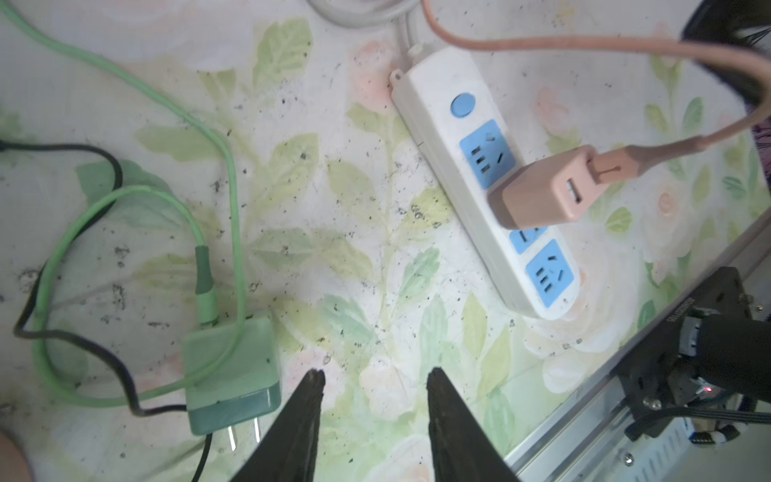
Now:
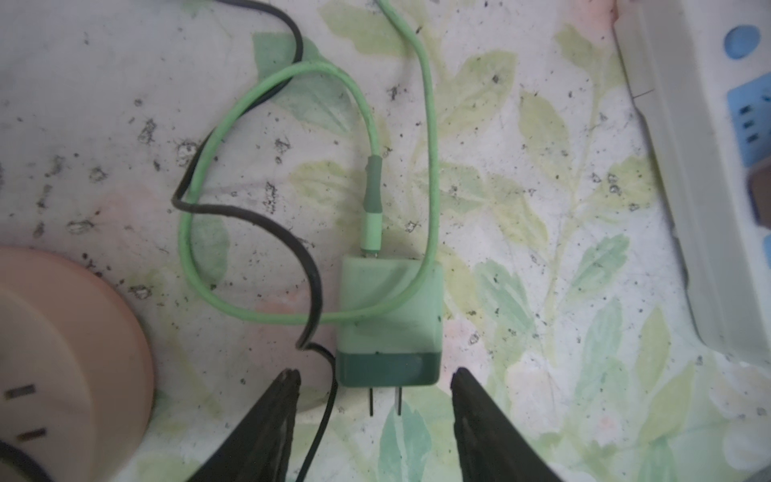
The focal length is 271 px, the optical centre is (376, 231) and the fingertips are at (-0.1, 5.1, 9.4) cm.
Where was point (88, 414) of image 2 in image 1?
out of view
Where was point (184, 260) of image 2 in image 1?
[43, 370]
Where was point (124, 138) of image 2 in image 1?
out of view
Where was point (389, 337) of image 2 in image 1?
[225, 386]
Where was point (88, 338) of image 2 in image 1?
out of view
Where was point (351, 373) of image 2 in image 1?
[201, 423]
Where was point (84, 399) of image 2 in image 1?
out of view
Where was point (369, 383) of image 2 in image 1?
[218, 426]
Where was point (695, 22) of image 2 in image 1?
[426, 99]
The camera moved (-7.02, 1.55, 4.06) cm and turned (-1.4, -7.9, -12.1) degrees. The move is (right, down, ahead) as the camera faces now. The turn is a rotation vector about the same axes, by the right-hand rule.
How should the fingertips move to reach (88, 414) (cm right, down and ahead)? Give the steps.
Match in image 1: out of view, so can't triangulate
Depth ≈ 8.4 cm
Right of the camera ≈ -8.9 cm
Down from the camera ≈ 5.3 cm
From the fingertips = (right, down, depth) − fingertips = (-8.9, 5.3, 8.4) − (-0.1, 5.1, 9.4) = (-8.8, 0.2, -1.0) cm
Between the fingers? no
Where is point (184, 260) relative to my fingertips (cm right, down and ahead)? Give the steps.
Match in image 1: (43, 370)
Lens distortion: small
With the camera's turn undone = (43, 370) rotated by (1.4, 7.9, 12.1) degrees = (109, 285)
Disparity in x = 109 − 184 = -75 px
Pixels from centre = 109 − 376 = -267 px
Depth = (focal length × move right − pixels from centre × move ahead) / disparity = (271 × (-7.02) − (-267) × 4.06) / (-75) = (-1902.42 − (-1084.02)) / (-75) = -818.4 / (-75) = 10.9 cm
Right of the camera = (x − centre x) × depth / focal length = (184 − 376) × 10.9 / 271 = -7.7 cm
Down from the camera = (y − centre y) × depth / focal length = (260 − 231) × 10.9 / 271 = 1.2 cm
From the fingertips = (right, down, depth) − fingertips = (-7.7, 1.2, 10.9) − (-0.1, 5.1, 9.4) = (-7.6, -3.9, 1.5) cm
Between the fingers? no
